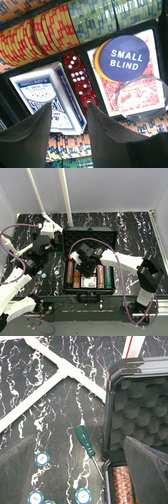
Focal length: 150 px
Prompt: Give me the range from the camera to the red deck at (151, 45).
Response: 15.3 cm

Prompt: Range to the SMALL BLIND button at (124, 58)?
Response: 15.2 cm

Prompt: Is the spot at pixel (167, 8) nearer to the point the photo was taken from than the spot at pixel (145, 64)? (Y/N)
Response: Y

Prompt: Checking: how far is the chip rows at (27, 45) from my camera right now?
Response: 13.6 cm

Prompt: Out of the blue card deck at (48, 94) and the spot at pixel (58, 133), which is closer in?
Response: the blue card deck at (48, 94)

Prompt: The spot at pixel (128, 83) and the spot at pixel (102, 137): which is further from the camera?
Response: the spot at pixel (128, 83)

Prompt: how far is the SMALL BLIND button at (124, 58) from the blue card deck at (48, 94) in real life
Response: 9.0 cm

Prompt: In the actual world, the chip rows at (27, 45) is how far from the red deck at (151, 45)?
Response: 11.8 cm

